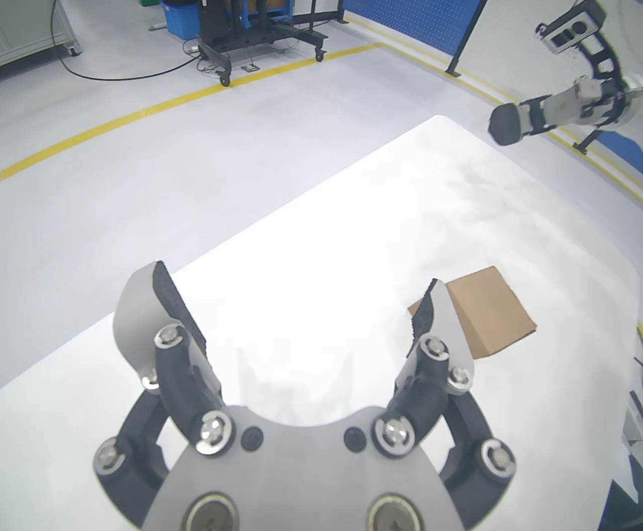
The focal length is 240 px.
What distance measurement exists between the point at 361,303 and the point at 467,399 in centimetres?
24.1

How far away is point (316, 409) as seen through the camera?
0.250m

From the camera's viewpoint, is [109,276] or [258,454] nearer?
[258,454]

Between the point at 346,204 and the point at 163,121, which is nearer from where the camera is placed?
the point at 346,204

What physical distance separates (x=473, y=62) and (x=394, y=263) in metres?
3.021

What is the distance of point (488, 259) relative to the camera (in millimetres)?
391

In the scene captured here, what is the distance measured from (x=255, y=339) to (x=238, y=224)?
36.12 inches

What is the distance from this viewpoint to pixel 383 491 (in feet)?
0.161

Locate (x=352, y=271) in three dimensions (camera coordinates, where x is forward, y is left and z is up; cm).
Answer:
(33.9, -6.4, -0.3)

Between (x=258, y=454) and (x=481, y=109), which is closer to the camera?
(x=258, y=454)

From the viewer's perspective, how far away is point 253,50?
6.550 ft

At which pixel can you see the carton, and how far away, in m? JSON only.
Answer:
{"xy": [489, 312], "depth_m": 0.251}

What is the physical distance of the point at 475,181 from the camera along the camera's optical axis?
487mm

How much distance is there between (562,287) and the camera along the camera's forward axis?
39.1cm

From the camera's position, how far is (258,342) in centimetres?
27.4

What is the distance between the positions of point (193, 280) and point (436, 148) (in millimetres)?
560

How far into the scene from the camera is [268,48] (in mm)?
2052

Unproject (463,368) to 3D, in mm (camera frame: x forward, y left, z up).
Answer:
(79, -53, -34)
